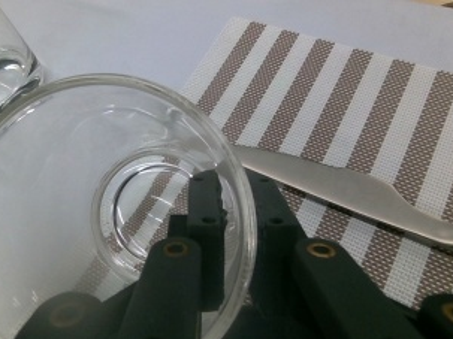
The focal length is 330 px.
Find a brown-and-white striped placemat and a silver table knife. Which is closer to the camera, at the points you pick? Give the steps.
Brown-and-white striped placemat: pixel (362, 97), depth ≈ 17.7 cm
Silver table knife: pixel (370, 197), depth ≈ 15.2 cm
Depths: 15.2 < 17.7
Closer to the camera: silver table knife
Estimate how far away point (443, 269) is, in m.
0.135
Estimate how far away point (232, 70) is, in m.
0.201
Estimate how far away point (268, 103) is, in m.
0.186
